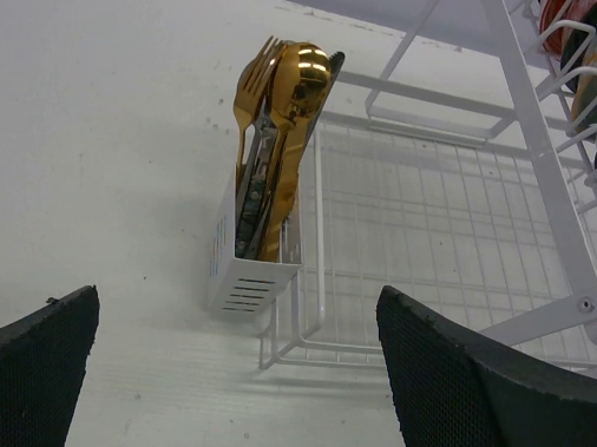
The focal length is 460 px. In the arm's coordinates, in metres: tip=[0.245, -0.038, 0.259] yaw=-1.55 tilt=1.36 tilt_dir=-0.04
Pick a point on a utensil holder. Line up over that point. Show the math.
Utensil holder: pixel (248, 284)
Spot straight below the gripper: (168, 423)
Offset right in the image ≈ 0.046 m
Offset up in the image ≈ 0.090 m
Image right, in the arm's axes = (cos(yaw), sin(yaw)) = (cos(-1.55), sin(-1.55)) = (0.021, -1.000)
Image up, in the arm's axes = (-sin(yaw), cos(yaw)) = (1.000, 0.021)
Move = offset right · image right + offset up · image up = 0.046 · (0.021, -1.000) + 0.090 · (1.000, 0.021) = (0.091, -0.044) m
Goal = tip + move = (0.245, -0.038) + (0.091, -0.044) = (0.336, -0.082) m
Distance to move = √(0.091² + (-0.044)²) = 0.101 m
Already lined up (within 0.02 m)? 0.101 ≥ 0.02, so no
